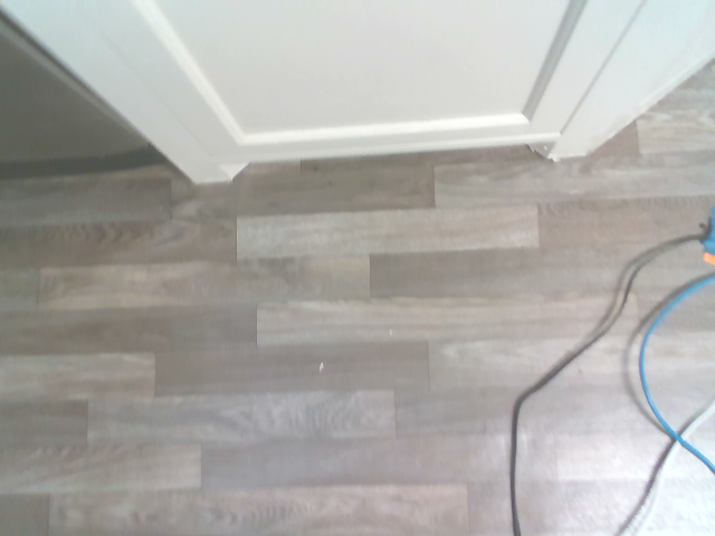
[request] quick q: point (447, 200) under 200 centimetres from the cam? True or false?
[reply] true
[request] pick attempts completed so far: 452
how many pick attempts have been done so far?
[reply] 452 pick attempts have been completed so far.
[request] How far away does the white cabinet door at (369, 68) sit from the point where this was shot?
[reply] ~73.8 centimetres
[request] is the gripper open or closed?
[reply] can't tell, no gripper is in view
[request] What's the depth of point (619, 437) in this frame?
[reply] ~92.3 centimetres
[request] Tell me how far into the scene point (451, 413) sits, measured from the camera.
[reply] ~94.0 centimetres
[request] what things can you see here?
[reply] a white panelled door, plank flooring, and black, blue and white cables
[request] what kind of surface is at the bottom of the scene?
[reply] it's a floor of grey-brown wood-look planks.
